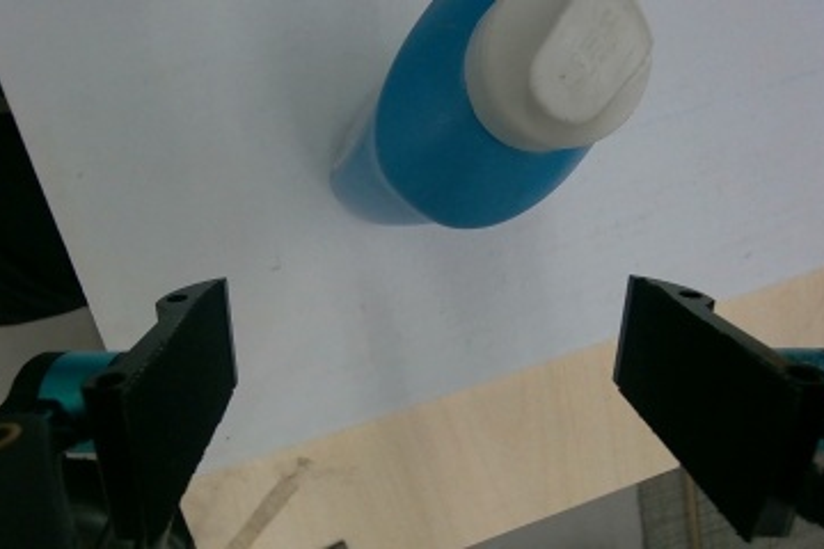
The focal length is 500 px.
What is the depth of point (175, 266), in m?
0.268
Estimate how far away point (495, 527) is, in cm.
33.5
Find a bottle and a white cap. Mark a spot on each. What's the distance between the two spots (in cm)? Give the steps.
Bottle: pixel (520, 74), depth ≈ 8.2 cm
White cap: pixel (557, 69), depth ≈ 7.9 cm
Offset across the image ≈ 0.5 cm
Depth offset = 8.2 - 7.9 = 0.3 cm
Total distance = √(offset across the image² + depth offset²) = √(0.5² + 0.3²) = 0.6 cm
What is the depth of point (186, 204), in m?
0.264
